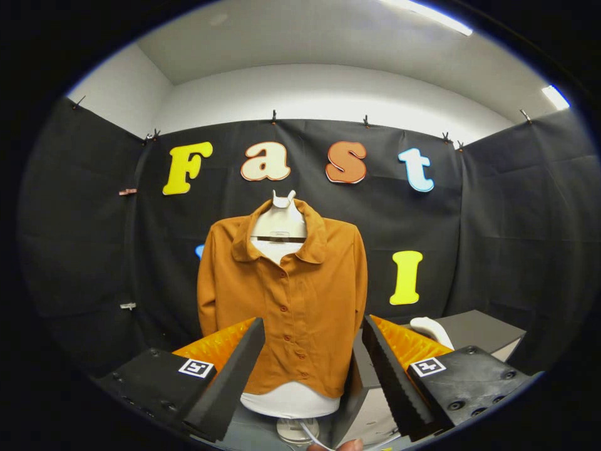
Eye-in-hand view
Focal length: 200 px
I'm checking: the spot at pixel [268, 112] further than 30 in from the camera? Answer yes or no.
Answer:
Yes
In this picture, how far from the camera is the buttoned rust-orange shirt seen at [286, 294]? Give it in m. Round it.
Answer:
0.46
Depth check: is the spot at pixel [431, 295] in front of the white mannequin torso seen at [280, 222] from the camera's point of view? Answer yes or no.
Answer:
No
